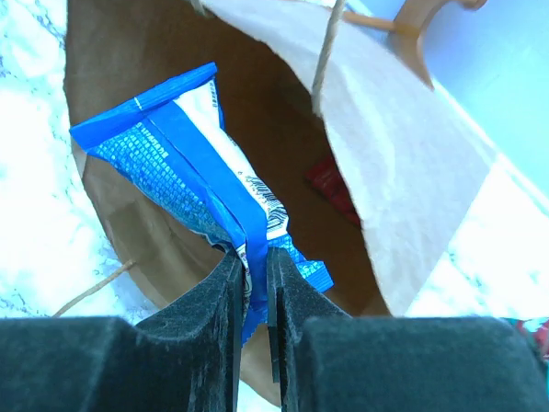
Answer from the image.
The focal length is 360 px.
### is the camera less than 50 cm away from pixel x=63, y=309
Yes.

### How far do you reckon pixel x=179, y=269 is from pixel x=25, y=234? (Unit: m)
0.143 m.

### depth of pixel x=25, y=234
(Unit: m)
0.313 m.

